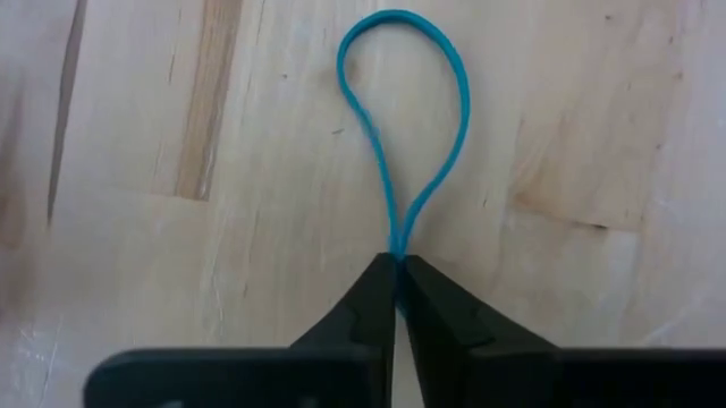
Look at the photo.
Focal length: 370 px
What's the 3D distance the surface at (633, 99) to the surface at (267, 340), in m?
0.128 metres
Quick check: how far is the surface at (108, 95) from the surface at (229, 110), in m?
0.033 metres
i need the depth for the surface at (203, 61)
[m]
0.101 metres
